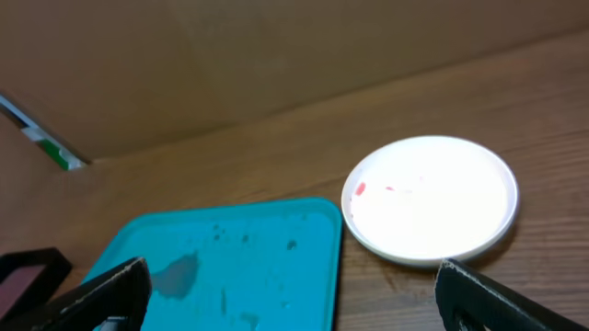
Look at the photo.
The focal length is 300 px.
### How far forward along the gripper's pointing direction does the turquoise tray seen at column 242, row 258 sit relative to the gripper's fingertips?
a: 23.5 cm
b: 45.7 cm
a

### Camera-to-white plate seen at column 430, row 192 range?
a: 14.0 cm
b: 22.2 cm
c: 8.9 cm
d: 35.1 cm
d

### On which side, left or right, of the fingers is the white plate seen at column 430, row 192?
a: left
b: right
b

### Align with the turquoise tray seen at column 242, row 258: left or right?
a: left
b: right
a

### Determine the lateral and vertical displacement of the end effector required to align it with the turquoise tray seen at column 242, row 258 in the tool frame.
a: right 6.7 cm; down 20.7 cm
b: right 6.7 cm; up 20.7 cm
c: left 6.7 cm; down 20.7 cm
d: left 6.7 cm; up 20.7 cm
c

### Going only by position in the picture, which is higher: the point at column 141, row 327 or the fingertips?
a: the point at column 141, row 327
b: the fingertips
b

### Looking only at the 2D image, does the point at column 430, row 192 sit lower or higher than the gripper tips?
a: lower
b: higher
b

